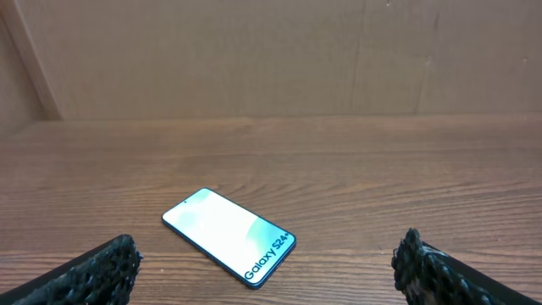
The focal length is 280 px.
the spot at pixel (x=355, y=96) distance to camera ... 59.7 centimeters
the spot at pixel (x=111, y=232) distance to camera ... 32.9 centimeters
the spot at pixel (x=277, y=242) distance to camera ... 29.6 centimeters
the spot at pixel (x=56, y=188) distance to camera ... 40.9 centimeters
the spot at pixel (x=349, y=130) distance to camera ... 54.4 centimeters
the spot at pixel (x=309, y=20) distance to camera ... 52.5 centimeters
